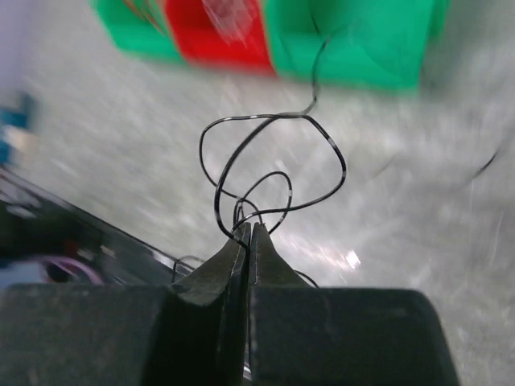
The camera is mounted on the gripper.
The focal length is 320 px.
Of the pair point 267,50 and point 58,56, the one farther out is point 58,56.
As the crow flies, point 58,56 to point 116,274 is 39.0 cm.
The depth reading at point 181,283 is 8.1 cm.
